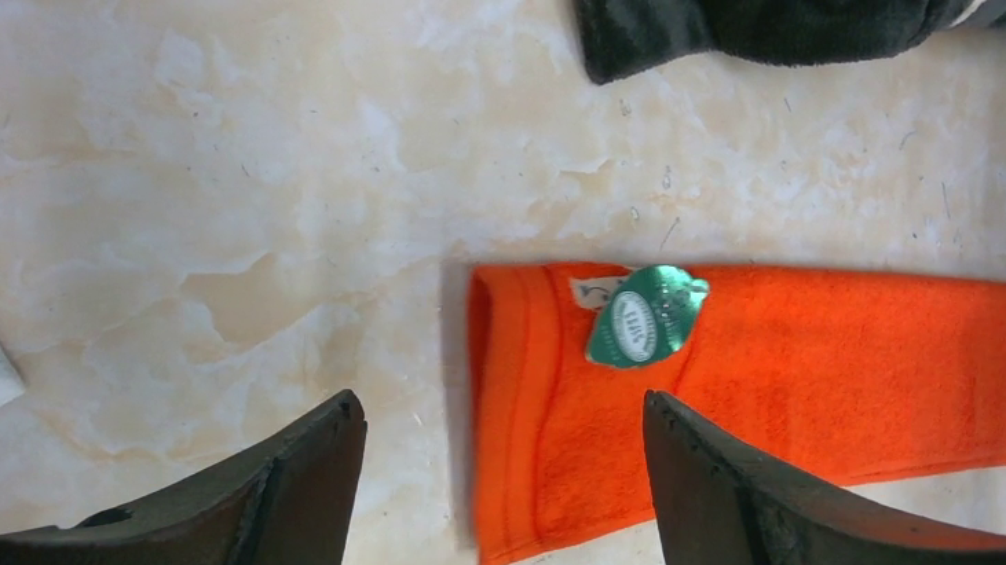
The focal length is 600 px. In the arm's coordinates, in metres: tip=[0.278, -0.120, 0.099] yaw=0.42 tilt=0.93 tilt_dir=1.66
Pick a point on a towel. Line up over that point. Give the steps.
Towel: pixel (888, 377)
Where the gripper would land: (410, 378)
Offset right in the picture ≈ 0.286 m
Offset up in the picture ≈ -0.009 m
Picture right, in the arm's axes = (cos(yaw), sin(yaw)) = (cos(0.42), sin(0.42)) = (0.913, 0.408)
Picture up, in the arm's axes = (-sin(yaw), cos(yaw)) = (-0.408, 0.913)
Move = offset right × picture right + offset up × picture up = 0.286 × (0.913, 0.408) + (-0.009) × (-0.408, 0.913) = (0.265, 0.108) m
Target = tip + move = (0.278, -0.120) + (0.265, 0.108) = (0.543, -0.012) m
Length of the move = √(0.265² + 0.108²) = 0.286 m
Lined up to begin with (within 0.02 m)? 0.286 ≥ 0.02, so no
